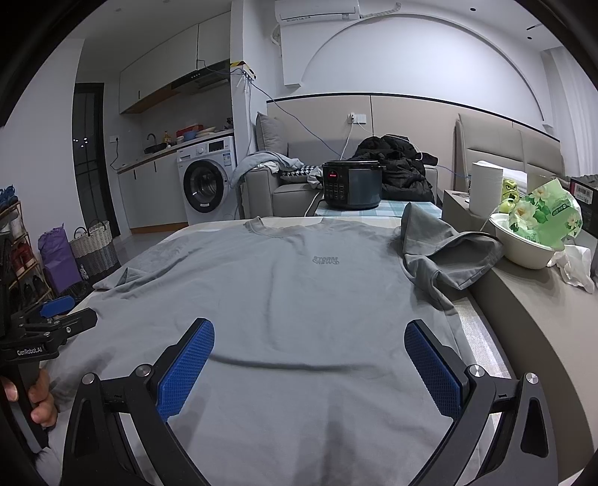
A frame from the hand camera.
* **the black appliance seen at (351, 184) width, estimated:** 27.2 cm
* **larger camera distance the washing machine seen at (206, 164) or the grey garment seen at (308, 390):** the washing machine
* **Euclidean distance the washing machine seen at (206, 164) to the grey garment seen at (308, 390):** 228.5 cm
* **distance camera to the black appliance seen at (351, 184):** 94.5 cm
